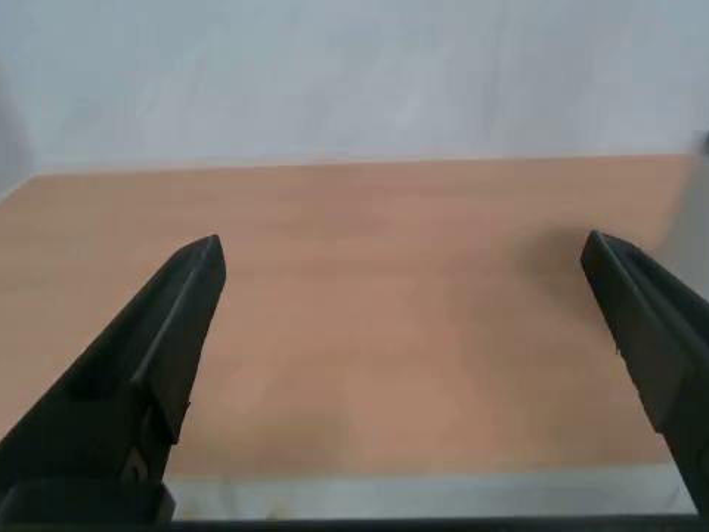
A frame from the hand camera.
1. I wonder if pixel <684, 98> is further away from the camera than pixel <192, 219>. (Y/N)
Y.
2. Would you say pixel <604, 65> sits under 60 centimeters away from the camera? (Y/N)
N.
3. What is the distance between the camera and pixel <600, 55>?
77.8 centimeters.
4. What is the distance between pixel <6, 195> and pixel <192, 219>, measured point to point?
35.2 centimeters.
